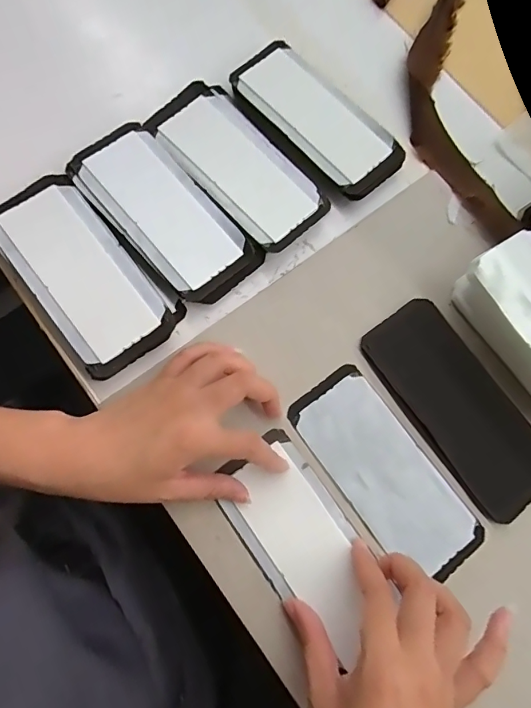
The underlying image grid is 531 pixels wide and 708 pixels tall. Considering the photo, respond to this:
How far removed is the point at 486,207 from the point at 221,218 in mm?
231

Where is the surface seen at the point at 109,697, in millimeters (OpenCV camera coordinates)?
(-72, 157, 221)

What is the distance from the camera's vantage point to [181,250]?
1.198ft

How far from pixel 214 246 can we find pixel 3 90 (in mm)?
249

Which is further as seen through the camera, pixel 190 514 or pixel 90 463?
pixel 190 514

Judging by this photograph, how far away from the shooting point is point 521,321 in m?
0.341

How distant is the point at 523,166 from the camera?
41.9 cm

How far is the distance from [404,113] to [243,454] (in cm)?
34.8

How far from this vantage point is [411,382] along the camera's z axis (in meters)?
0.380

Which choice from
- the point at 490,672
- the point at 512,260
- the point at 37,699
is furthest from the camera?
the point at 512,260

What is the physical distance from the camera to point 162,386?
328 mm

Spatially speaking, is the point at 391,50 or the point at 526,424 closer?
the point at 526,424

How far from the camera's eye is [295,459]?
0.353 metres

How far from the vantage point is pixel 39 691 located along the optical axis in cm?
20.5

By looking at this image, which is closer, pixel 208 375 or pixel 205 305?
pixel 208 375

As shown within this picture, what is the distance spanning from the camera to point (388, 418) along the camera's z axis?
0.359 m

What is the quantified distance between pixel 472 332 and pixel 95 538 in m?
0.351

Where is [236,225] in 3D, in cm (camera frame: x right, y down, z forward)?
(-2.5, -10.7, 37.2)

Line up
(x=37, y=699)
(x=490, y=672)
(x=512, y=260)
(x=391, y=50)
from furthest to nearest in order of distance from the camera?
1. (x=391, y=50)
2. (x=512, y=260)
3. (x=490, y=672)
4. (x=37, y=699)

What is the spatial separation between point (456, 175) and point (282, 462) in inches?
11.96

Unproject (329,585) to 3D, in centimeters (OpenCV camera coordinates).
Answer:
(4.4, 16.0, 32.8)

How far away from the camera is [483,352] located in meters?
0.385

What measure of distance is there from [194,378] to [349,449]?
0.428 feet
